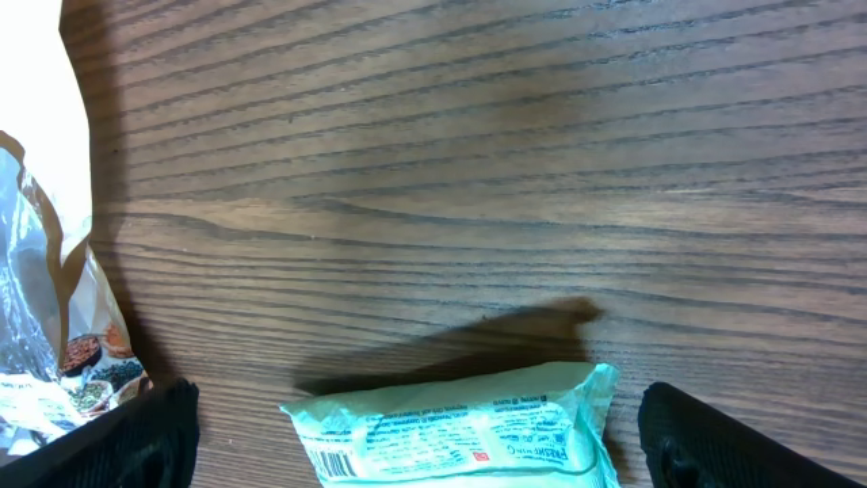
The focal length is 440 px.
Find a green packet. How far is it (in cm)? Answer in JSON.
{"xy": [497, 431], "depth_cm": 14.0}
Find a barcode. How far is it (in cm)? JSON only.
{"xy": [332, 462], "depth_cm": 16.1}
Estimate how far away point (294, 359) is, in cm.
18.3
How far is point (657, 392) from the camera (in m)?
0.088
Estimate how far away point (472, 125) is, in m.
0.136
